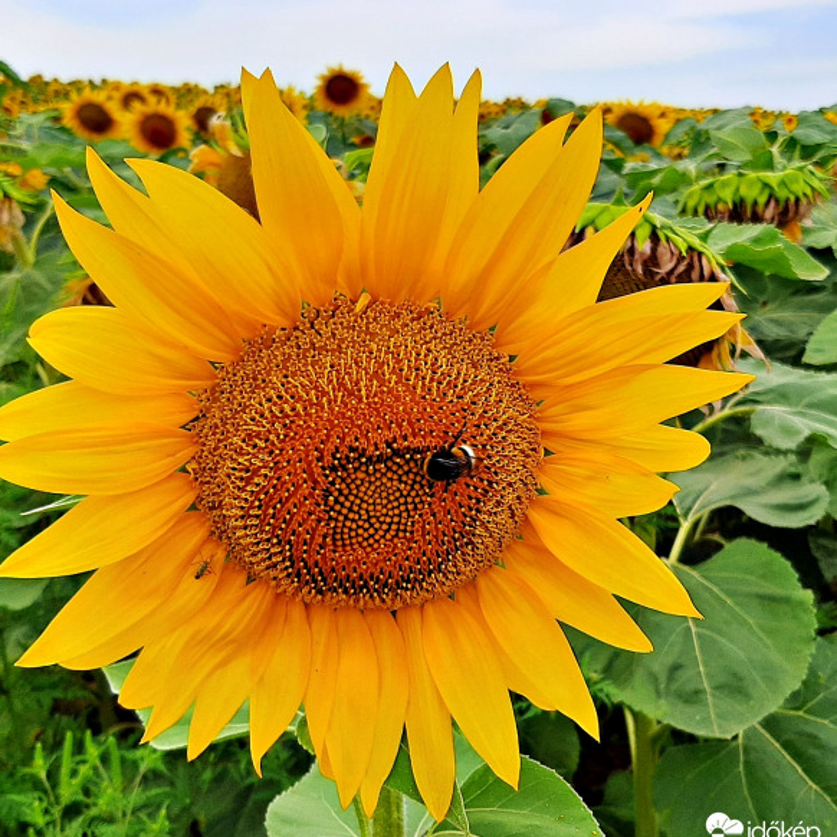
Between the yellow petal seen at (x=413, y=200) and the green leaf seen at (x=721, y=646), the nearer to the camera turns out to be the yellow petal.
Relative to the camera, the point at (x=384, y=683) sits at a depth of 0.452 meters.
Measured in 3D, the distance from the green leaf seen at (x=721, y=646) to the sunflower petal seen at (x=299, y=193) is 0.311 meters.
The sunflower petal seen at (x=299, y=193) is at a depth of 0.409 meters.
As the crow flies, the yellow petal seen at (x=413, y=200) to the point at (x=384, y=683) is 0.162 meters.
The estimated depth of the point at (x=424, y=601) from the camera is 0.462 meters.
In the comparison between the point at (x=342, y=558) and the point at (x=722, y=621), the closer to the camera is the point at (x=342, y=558).
